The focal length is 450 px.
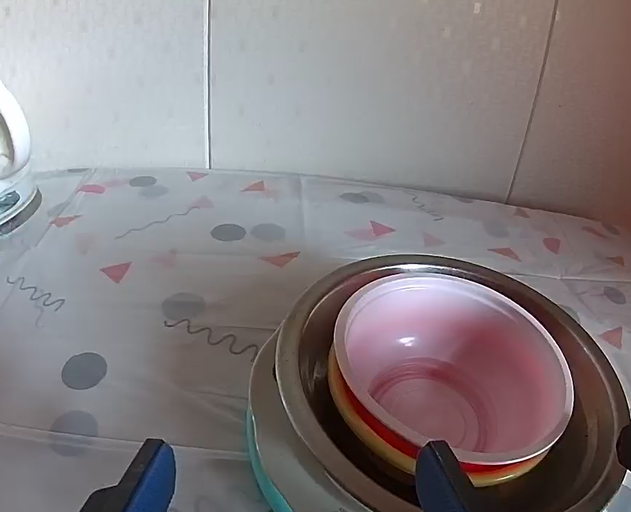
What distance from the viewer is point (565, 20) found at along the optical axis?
43.8cm

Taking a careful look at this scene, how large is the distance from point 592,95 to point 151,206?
0.564 m

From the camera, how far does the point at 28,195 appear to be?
397 millimetres

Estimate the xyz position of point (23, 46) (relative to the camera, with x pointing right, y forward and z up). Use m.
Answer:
(-0.320, 0.390, 0.255)

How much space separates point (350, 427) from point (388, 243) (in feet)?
0.847

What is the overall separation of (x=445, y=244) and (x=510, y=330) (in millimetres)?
199

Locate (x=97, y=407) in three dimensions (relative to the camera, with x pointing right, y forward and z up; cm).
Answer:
(-12.5, 22.3, -8.3)

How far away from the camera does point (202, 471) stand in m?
0.199

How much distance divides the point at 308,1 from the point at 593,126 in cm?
40.7

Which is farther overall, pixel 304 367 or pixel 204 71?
pixel 204 71

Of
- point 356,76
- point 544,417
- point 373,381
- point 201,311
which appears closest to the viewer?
point 544,417

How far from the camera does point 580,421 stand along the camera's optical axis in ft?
0.604

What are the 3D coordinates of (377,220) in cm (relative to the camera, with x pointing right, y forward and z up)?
(6.0, 43.8, 3.5)

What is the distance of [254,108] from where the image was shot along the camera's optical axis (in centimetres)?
48.2

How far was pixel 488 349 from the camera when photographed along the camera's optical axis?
23.0cm

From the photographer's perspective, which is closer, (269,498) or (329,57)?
(269,498)

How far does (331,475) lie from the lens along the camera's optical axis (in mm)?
138

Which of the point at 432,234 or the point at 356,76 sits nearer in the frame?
the point at 432,234

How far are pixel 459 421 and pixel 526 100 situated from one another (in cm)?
44.5

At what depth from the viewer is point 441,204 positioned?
0.491 metres

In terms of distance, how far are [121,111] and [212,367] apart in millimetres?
348

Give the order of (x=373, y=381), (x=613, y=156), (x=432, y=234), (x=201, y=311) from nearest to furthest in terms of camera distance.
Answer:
(x=373, y=381)
(x=201, y=311)
(x=432, y=234)
(x=613, y=156)

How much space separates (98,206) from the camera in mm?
416
